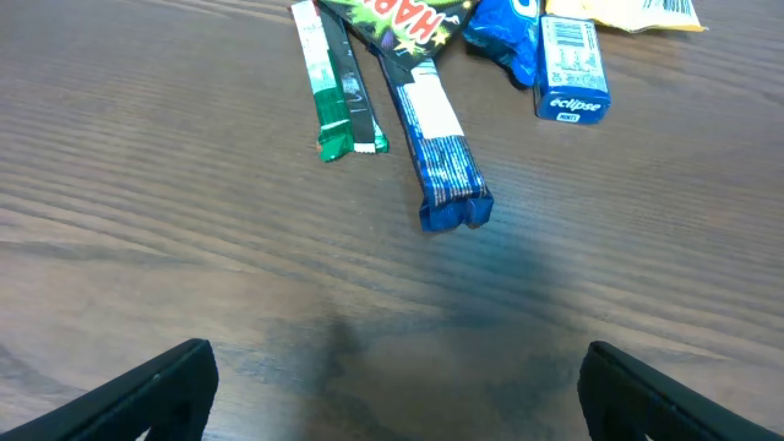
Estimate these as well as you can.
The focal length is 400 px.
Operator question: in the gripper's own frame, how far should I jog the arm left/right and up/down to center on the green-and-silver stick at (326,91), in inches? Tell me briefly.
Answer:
Go 1.5 inches to the left and 1.5 inches up.
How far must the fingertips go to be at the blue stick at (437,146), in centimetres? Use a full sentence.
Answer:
From the end effector fingertips to the blue stick at (437,146) it is 13.4 centimetres.
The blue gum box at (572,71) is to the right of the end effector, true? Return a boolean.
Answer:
True
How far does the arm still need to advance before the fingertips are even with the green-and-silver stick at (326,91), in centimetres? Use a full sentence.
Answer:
Along the gripper's pointing direction, the green-and-silver stick at (326,91) lies ahead of the fingertips by 16.2 centimetres.
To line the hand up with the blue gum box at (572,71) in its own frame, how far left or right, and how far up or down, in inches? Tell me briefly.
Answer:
Go 4.2 inches to the right and 1.9 inches up.
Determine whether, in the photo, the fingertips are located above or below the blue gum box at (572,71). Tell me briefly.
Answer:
The fingertips appear below the blue gum box at (572,71) in the photo.
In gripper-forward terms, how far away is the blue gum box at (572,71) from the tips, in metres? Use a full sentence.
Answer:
To be level with the blue gum box at (572,71), the gripper must still advance 0.181 metres.
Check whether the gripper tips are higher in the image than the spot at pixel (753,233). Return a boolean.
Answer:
False.
